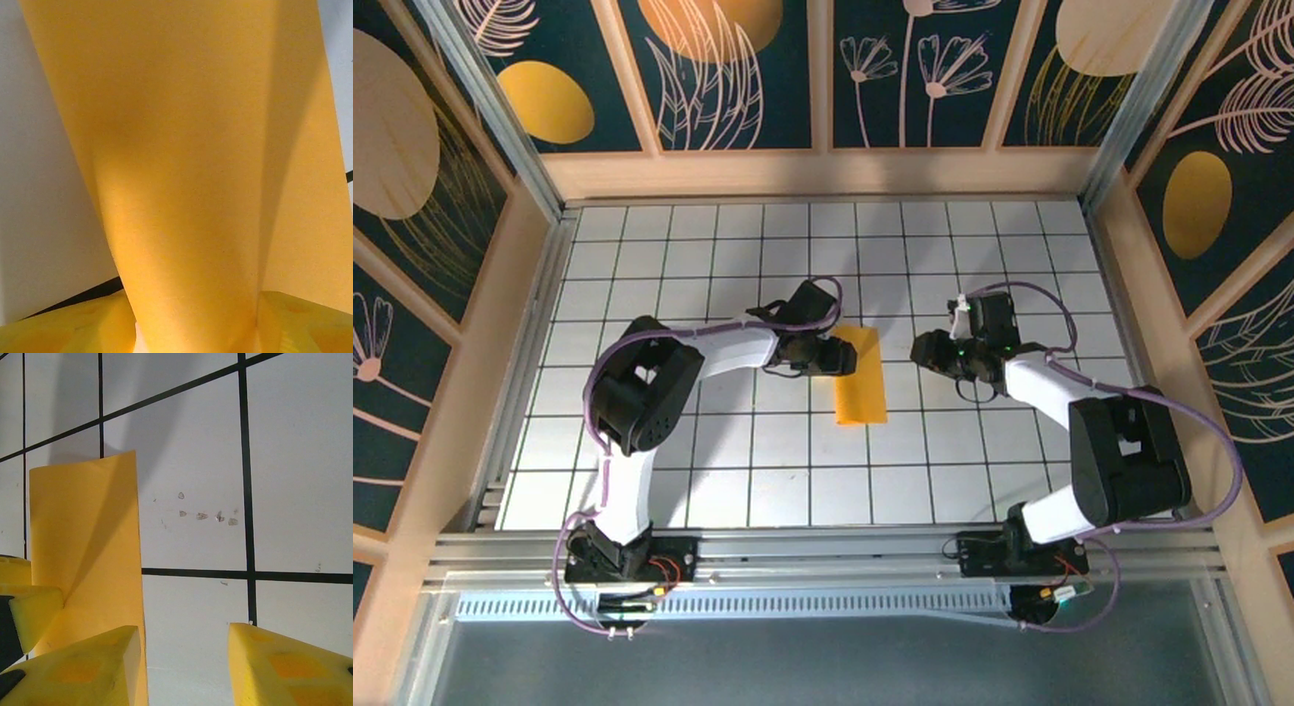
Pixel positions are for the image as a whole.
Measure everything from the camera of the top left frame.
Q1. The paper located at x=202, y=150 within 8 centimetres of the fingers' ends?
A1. Yes

